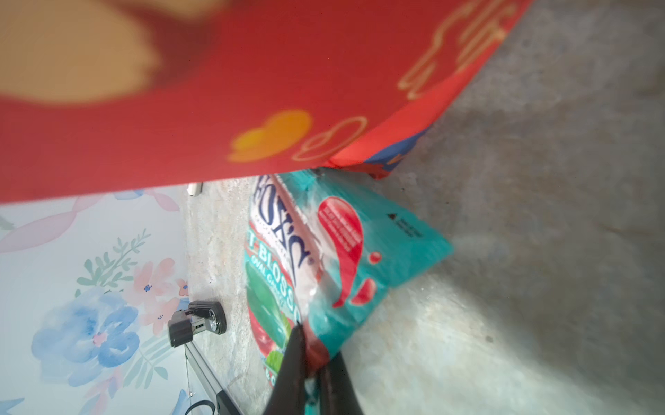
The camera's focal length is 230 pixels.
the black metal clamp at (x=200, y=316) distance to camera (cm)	32.6
